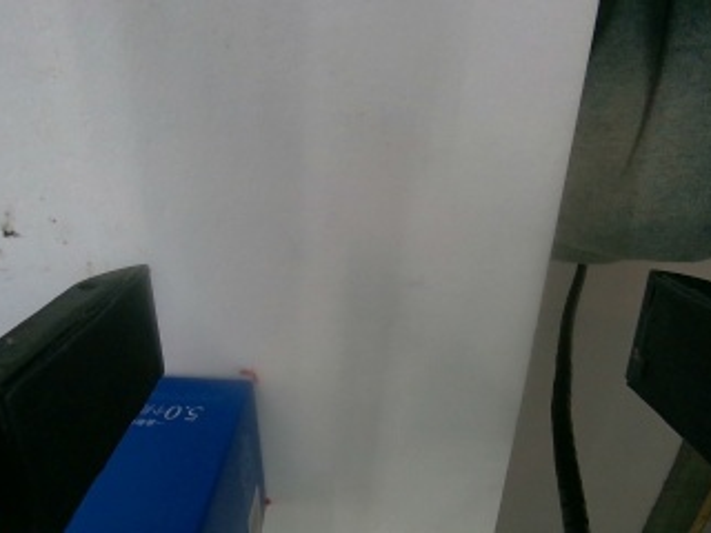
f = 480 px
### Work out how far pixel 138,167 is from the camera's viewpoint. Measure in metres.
0.211 metres

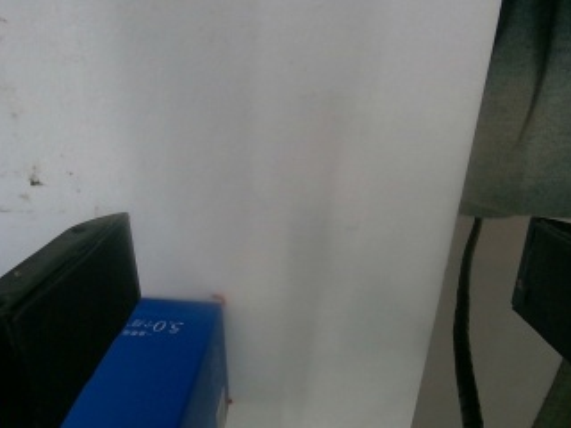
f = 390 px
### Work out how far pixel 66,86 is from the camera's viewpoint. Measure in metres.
0.212 metres

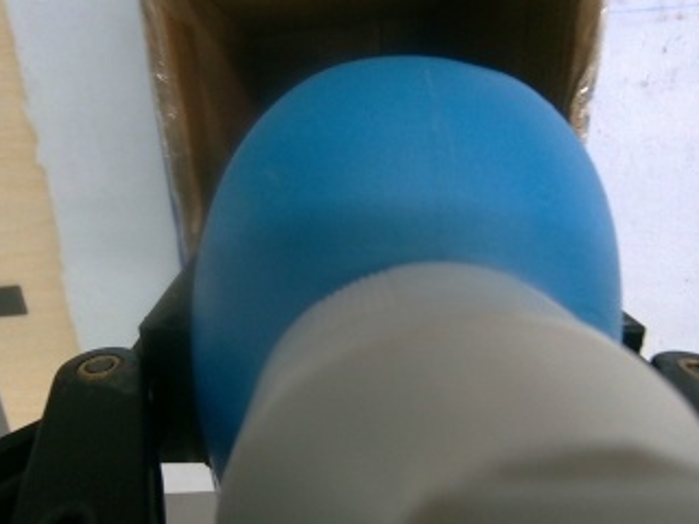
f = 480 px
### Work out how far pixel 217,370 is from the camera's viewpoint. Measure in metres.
0.084 metres

